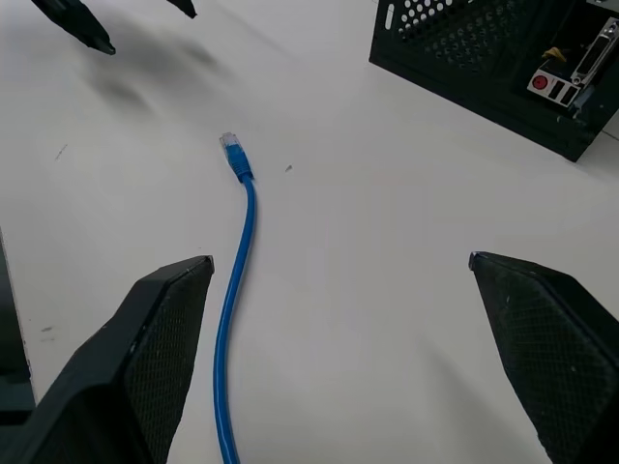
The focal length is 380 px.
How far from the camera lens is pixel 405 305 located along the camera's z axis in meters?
0.18

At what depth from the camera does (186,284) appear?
0.08 m

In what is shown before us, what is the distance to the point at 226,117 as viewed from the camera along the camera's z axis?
0.28m

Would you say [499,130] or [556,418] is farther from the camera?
[499,130]

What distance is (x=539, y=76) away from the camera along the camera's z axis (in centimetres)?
25.3

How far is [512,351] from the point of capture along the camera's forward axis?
8.4 cm

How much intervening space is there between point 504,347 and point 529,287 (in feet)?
0.06

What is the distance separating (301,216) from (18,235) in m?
0.16

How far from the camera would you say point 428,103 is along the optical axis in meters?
0.30

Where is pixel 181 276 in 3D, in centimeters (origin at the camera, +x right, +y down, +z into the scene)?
(-2.6, 1.0, 8.1)

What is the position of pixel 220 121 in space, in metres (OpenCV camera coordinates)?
(-0.060, -0.079, 0.273)

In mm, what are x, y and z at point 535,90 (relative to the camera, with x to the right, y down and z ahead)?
(158, -97, 259)

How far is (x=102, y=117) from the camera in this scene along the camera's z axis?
0.890 feet

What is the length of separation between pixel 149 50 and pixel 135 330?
0.33 m

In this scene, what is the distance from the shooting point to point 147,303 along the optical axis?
7.0 cm

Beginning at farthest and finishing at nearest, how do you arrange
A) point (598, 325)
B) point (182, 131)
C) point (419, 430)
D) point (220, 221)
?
point (182, 131)
point (220, 221)
point (419, 430)
point (598, 325)

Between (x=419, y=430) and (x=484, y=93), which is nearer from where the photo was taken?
(x=419, y=430)

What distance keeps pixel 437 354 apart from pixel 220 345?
0.10 meters

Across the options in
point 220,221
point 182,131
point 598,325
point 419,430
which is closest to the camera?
point 598,325

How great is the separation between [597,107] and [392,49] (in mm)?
153

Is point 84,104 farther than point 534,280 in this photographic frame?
Yes

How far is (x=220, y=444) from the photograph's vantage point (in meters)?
0.15

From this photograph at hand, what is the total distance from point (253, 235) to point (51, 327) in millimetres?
107
